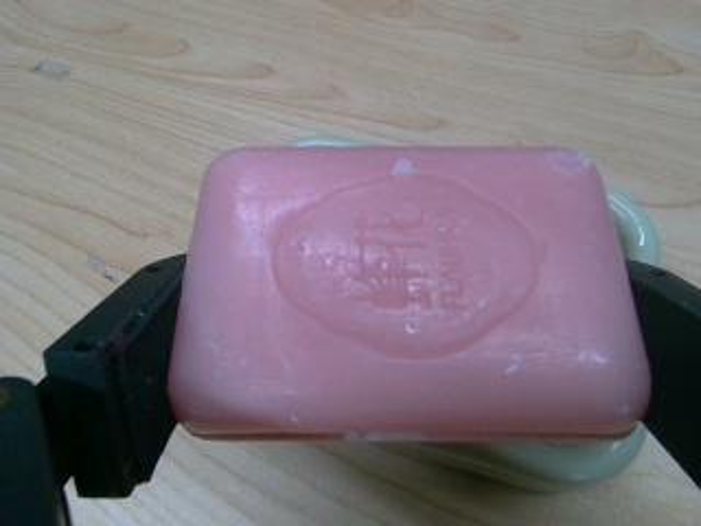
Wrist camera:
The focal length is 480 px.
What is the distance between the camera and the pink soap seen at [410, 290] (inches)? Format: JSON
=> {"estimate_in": 2.9}
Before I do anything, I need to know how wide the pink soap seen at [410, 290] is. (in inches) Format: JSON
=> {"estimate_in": 1.9}
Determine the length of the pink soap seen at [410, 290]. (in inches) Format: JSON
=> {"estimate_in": 2.8}
